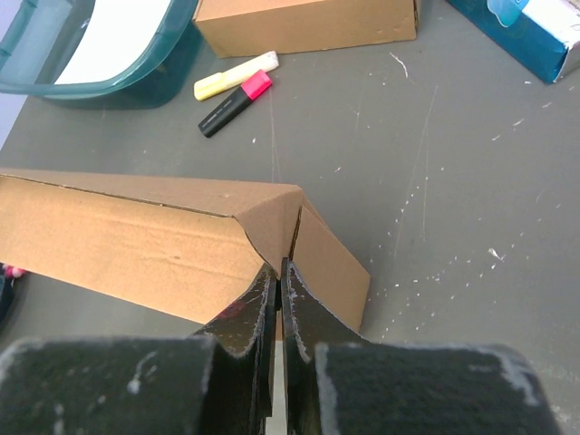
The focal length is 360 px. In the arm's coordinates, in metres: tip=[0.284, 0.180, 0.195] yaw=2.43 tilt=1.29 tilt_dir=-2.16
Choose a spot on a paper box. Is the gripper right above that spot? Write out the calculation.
Paper box: pixel (536, 31)
Where the gripper would land: (281, 268)
Offset right in the image ≈ 0.172 m
Offset up in the image ≈ 0.225 m
Image right, in the arm's axes = (cos(yaw), sin(yaw)) = (cos(2.43), sin(2.43)) = (-0.757, 0.653)
Image up, in the arm's axes = (-sin(yaw), cos(yaw)) = (-0.653, -0.757)
Move = offset right × image right + offset up × image up = 0.172 × (-0.757, 0.653) + 0.225 × (-0.653, -0.757) = (-0.277, -0.058) m
Target = tip + move = (0.284, 0.180) + (-0.277, -0.058) = (0.007, 0.122) m
Length of the move = √((-0.277)² + (-0.058)²) = 0.283 m
Lined up (within 0.02 m)? 0.283 ≥ 0.02, so no
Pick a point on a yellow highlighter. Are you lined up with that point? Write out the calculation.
Yellow highlighter: pixel (220, 82)
Where the gripper would land: (281, 268)
Offset right in the image ≈ -0.154 m
Offset up in the image ≈ 0.295 m
Image right, in the arm's axes = (cos(yaw), sin(yaw)) = (cos(2.43), sin(2.43)) = (-0.757, 0.653)
Image up, in the arm's axes = (-sin(yaw), cos(yaw)) = (-0.653, -0.757)
Move = offset right × image right + offset up × image up = -0.154 × (-0.757, 0.653) + 0.295 × (-0.653, -0.757) = (-0.076, -0.324) m
Target = tip + move = (0.284, 0.180) + (-0.076, -0.324) = (0.208, -0.144) m
Length of the move = √((-0.076)² + (-0.324)²) = 0.333 m
Lined up (within 0.02 m)? 0.333 ≥ 0.02, so no
